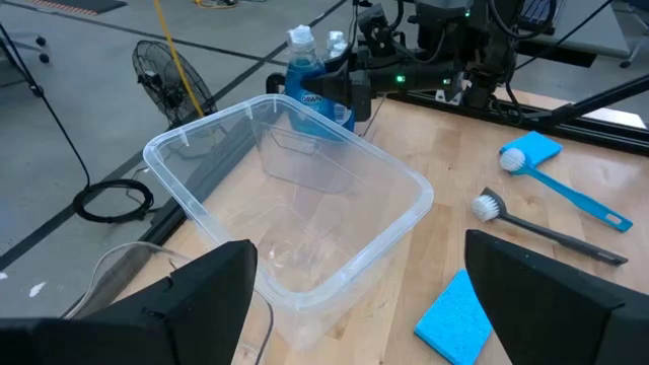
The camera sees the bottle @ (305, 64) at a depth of 17.9 inches.
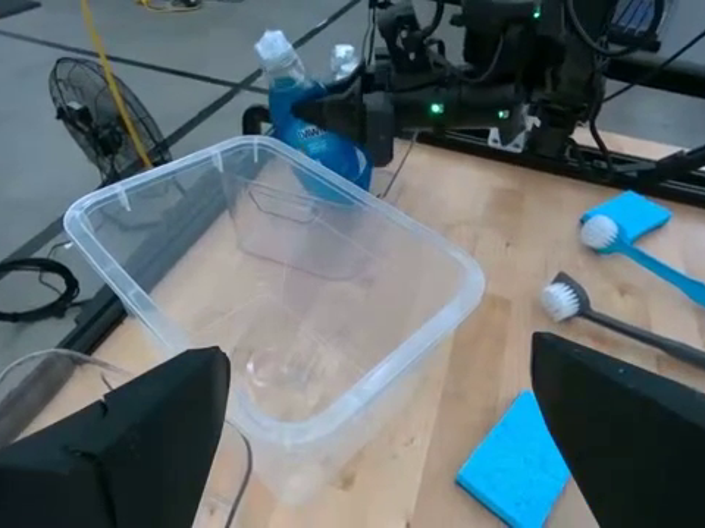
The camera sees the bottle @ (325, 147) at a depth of 19.8 inches.
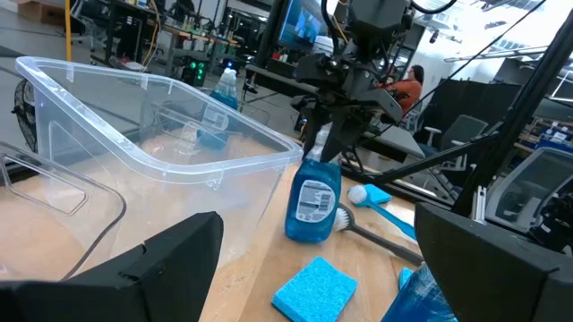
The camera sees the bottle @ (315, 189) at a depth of 15.3 inches.
